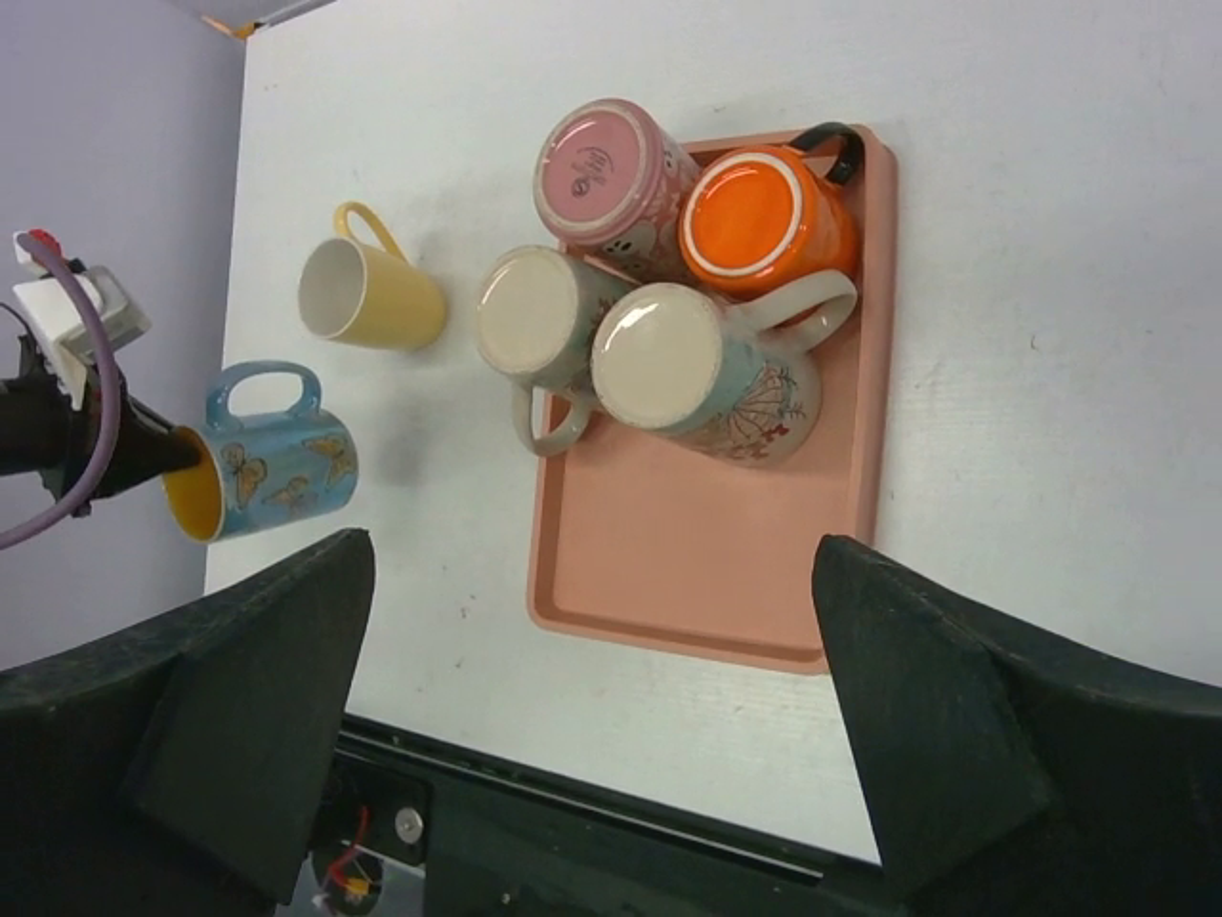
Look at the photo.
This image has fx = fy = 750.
> After a left-right flip of the image, is the blue mug near (273,469) to the left or right of the orange mug near (766,220)?
A. left
B. right
B
> Facing the camera, which way do I nudge the cream mug near (363,297) so it gets nearer the orange mug near (766,220), my right or left?
A. right
B. left
B
> Counting pixel columns from the left edge, does the blue mug near (273,469) come after the middle column?
A. no
B. yes
A
